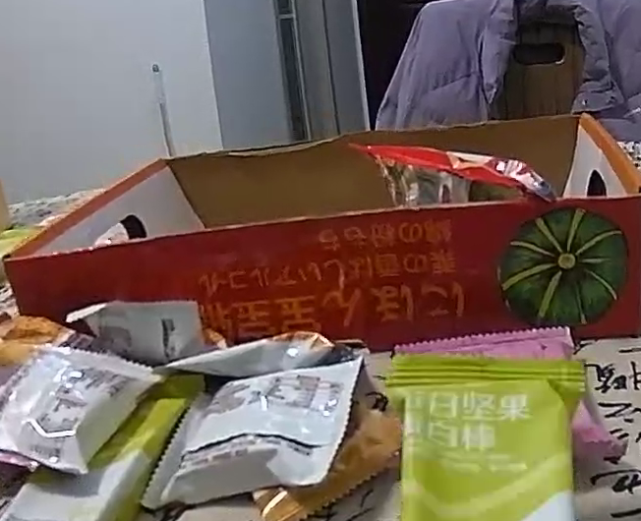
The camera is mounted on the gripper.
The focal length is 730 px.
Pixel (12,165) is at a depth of 3288 millimetres.
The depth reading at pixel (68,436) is 250 millimetres.
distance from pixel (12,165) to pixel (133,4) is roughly 973 millimetres
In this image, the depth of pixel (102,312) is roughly 312 millimetres.
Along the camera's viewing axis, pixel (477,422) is 161 millimetres out.
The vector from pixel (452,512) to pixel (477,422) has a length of 30 millimetres.
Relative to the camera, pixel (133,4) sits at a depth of 2912 millimetres.
